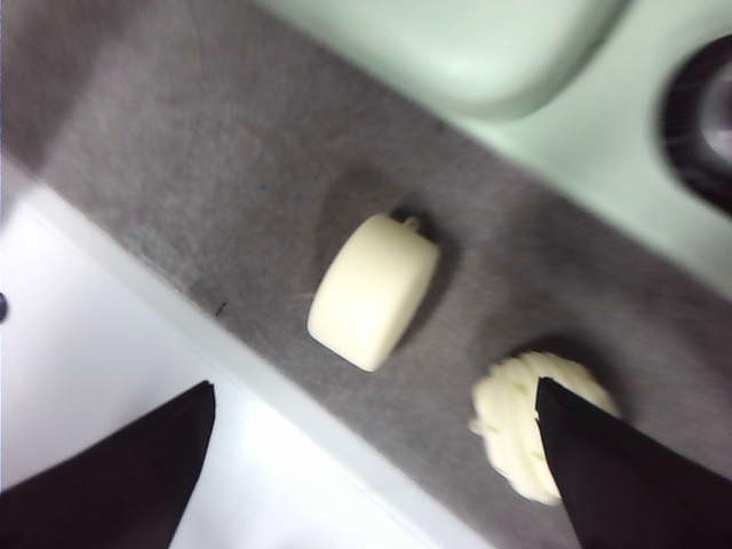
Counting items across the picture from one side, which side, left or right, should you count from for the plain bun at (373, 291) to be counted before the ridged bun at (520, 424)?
Left
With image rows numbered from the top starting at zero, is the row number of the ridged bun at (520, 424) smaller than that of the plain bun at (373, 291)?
No
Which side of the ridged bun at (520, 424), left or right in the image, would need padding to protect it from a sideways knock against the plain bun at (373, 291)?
Left
